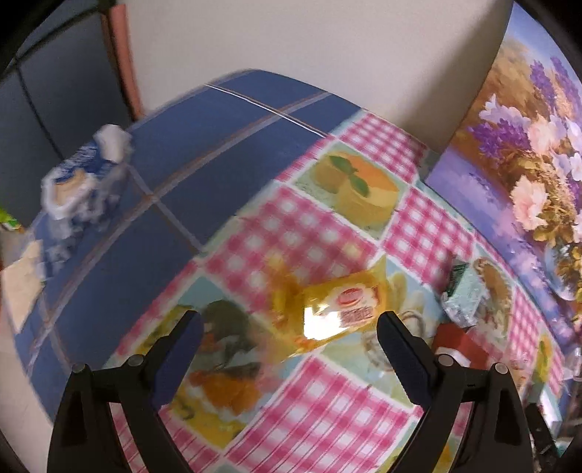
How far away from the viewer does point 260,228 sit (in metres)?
0.216

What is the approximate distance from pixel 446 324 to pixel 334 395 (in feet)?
0.441

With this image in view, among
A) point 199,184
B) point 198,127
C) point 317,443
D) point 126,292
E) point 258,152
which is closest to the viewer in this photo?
point 317,443

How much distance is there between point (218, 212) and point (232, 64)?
1.601 ft

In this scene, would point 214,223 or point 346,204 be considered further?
point 346,204

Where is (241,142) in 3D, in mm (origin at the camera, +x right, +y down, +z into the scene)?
(-64, -124, 275)

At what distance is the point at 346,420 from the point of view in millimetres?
138

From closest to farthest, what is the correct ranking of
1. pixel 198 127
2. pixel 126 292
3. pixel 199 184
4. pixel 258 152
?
pixel 126 292 < pixel 199 184 < pixel 258 152 < pixel 198 127

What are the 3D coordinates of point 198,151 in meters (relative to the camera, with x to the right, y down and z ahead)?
(-0.119, -0.112, 0.263)

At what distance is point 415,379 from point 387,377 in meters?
0.124

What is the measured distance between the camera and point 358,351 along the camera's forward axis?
16.9 centimetres

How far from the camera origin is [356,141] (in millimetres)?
299

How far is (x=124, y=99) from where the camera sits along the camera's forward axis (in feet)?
2.674

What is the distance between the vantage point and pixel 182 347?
80 mm

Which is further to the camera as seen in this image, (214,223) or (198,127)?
(198,127)

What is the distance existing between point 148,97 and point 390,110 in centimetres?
108.8

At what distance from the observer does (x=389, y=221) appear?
0.236 m

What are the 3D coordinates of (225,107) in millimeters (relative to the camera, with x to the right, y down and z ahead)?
(-108, -215, 320)

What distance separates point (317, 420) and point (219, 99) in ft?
1.524

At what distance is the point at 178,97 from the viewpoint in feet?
1.118

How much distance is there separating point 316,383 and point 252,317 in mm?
77

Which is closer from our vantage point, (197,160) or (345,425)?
(345,425)

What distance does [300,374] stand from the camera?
0.513 feet
